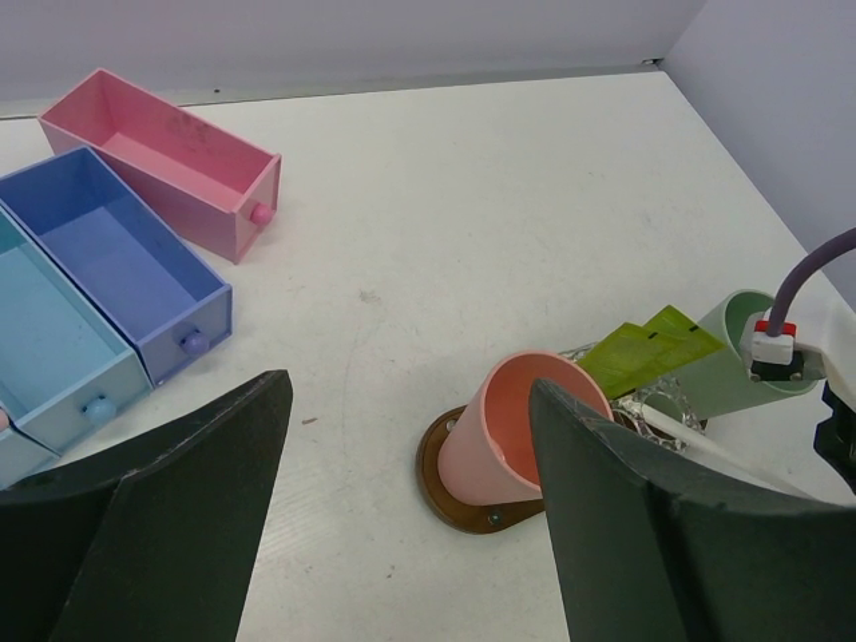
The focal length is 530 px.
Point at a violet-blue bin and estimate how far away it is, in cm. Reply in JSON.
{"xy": [155, 290], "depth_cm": 43.1}
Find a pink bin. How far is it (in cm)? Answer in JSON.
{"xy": [209, 183], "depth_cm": 48.5}
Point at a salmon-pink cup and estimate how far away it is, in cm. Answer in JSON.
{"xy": [486, 464], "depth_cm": 30.3}
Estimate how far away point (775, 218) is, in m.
0.73
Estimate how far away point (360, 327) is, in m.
0.47
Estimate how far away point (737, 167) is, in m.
0.76
